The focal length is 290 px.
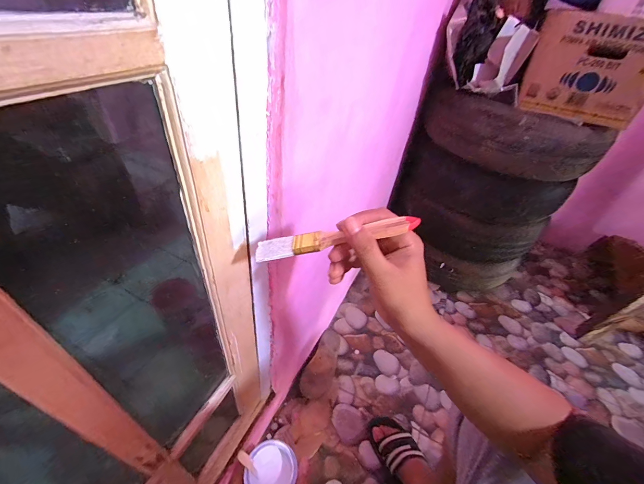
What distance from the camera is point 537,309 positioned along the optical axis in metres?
1.224

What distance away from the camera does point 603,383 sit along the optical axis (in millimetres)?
1031

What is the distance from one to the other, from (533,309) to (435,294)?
16.92 inches

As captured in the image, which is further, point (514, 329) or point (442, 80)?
point (514, 329)

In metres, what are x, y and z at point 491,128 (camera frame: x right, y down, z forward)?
(0.504, -0.338, 0.862)

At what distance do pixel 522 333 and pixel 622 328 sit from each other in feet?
1.350

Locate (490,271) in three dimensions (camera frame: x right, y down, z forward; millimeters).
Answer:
(719, 126, 1242)

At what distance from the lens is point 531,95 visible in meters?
0.811

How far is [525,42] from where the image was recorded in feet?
2.471

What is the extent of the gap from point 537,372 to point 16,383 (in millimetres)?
1352

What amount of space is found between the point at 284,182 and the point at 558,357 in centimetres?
126.6

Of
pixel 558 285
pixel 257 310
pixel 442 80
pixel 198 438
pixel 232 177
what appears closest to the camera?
pixel 232 177

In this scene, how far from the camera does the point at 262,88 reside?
271 millimetres

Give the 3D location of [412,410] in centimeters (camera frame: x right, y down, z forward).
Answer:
(26.7, 49.8, 85.8)

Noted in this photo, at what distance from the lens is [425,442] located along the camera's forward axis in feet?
2.720

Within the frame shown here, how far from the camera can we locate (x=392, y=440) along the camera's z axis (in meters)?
0.782

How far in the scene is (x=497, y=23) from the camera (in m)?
0.784

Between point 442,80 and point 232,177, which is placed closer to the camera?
point 232,177

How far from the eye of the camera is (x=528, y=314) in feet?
3.935

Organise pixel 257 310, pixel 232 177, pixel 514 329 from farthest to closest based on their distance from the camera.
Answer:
1. pixel 514 329
2. pixel 257 310
3. pixel 232 177

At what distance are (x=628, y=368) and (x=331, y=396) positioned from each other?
3.770ft

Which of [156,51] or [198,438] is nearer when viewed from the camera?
[156,51]

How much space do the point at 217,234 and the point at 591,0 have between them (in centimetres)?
105.4
